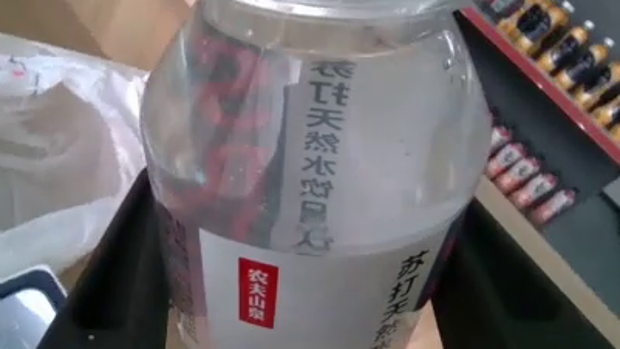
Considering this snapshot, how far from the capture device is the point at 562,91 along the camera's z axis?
1.83m

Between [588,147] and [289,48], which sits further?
[588,147]

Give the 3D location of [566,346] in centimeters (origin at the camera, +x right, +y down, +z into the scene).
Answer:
(3.7, 2.5, 7.7)

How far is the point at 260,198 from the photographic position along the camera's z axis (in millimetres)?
76

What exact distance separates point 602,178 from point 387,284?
217.7cm

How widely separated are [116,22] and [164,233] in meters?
0.65

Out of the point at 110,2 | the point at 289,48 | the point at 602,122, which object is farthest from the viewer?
the point at 602,122

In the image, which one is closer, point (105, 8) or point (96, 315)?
point (96, 315)

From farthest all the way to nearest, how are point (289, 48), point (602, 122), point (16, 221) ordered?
point (602, 122), point (16, 221), point (289, 48)

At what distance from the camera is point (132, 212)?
0.10 m

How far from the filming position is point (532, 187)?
196.3 centimetres

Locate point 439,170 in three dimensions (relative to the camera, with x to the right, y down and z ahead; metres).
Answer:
(0.020, -0.001, 0.081)

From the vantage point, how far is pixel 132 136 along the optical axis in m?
0.46

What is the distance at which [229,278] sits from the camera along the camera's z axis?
0.277 ft

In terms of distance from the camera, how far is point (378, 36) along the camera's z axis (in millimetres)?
71

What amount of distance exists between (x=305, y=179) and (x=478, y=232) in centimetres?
4.3

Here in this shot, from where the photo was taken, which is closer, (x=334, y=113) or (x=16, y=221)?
(x=334, y=113)

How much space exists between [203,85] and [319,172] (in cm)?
2.2

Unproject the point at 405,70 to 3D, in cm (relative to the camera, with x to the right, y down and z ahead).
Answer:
(1.3, -1.5, 7.5)

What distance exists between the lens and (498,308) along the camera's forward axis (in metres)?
0.08

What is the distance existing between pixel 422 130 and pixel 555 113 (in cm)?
221.3

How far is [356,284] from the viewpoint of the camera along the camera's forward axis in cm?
8.3

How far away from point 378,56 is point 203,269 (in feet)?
0.15
